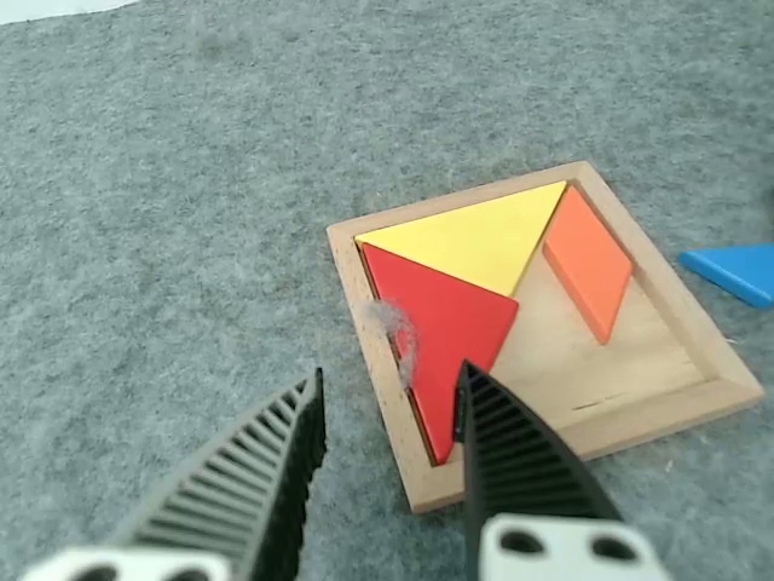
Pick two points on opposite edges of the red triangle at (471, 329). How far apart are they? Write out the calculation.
Real size ≈ 3.9 cm
Edge pixels: (418, 348), (516, 314)
Size in pixels = √((516 - 418)² + (348 - 314)²) = 104 px
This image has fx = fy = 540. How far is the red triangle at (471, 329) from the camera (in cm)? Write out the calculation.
Depth = focal length × real size / size in pixels = 540 × 3.9 / 104 = 20.2 cm
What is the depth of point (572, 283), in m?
0.21
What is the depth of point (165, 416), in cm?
20.1
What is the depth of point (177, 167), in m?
0.28
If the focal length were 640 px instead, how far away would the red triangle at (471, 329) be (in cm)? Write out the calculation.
Depth = focal length × real size / size in pixels = 640 × 3.9 / 104 = 24.0 cm
